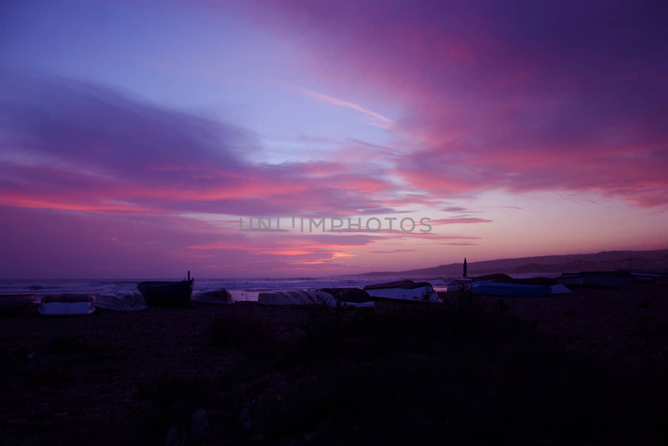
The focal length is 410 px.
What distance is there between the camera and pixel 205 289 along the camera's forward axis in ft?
119

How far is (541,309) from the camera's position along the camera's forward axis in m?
15.6

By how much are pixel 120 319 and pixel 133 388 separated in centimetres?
984

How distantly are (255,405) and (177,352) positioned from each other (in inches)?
205

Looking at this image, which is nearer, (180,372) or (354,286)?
(180,372)

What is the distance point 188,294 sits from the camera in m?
20.8

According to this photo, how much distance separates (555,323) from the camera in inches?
441

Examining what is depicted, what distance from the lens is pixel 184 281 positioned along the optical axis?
21.3 meters

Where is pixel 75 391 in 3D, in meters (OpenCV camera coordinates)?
(-4.15, 2.70, 6.55)

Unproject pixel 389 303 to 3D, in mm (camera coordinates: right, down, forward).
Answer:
(2667, 3865, 19703)

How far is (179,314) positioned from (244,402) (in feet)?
43.4

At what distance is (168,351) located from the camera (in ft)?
30.3

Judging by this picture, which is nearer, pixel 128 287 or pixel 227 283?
pixel 128 287

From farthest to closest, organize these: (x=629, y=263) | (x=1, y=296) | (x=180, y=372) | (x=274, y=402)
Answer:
(x=629, y=263) → (x=1, y=296) → (x=180, y=372) → (x=274, y=402)

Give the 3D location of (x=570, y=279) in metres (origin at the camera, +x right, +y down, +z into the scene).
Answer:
(17.15, 4.12, 29.64)

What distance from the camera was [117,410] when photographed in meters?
5.66

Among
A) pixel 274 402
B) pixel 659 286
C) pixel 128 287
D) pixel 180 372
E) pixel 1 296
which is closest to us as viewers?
pixel 274 402

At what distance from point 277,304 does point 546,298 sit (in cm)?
1405

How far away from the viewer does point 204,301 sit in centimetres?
2195

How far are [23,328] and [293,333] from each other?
9.10 meters

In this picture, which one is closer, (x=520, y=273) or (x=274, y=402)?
(x=274, y=402)

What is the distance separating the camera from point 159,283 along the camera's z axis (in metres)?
24.8

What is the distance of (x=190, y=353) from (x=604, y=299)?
18848 mm
